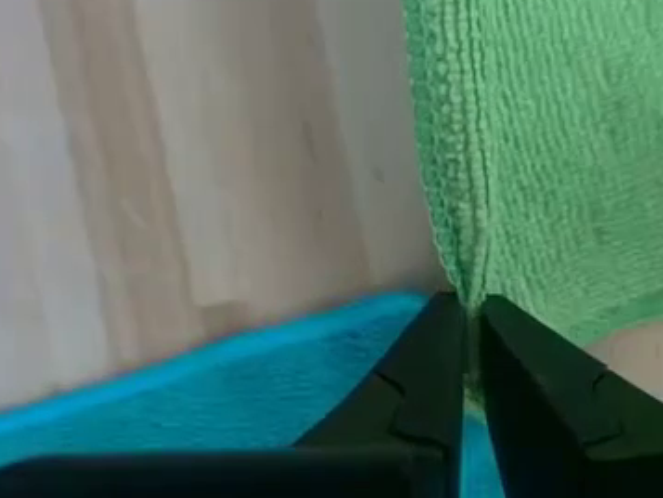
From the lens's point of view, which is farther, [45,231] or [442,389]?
[45,231]

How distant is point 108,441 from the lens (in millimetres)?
158

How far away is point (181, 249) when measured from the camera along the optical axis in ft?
0.487

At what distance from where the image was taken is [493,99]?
0.113 m

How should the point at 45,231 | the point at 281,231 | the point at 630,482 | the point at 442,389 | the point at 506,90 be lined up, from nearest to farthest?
the point at 630,482, the point at 442,389, the point at 506,90, the point at 281,231, the point at 45,231

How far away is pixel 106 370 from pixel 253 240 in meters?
0.052

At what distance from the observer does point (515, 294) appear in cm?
11.6

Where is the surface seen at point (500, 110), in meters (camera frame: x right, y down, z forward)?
(0.033, -0.027, 0.113)

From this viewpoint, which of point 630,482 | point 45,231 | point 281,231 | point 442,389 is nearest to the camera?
point 630,482

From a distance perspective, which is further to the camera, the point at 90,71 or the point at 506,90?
the point at 90,71

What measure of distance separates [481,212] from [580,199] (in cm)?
1.9

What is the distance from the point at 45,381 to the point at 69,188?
4.9cm

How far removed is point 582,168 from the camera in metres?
0.110

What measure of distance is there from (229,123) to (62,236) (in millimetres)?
53

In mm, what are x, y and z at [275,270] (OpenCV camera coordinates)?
(-12, 5, 140)

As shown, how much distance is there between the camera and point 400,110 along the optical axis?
0.413 feet

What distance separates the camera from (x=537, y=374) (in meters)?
0.073

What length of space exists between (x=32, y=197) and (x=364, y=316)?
9.1cm

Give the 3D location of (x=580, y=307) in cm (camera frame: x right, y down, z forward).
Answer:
(4.9, 1.2, 11.4)

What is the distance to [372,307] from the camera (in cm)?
12.9

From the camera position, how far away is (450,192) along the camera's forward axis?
0.384 ft

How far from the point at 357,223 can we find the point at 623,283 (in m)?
0.056

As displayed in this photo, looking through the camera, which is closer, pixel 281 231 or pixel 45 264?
pixel 281 231
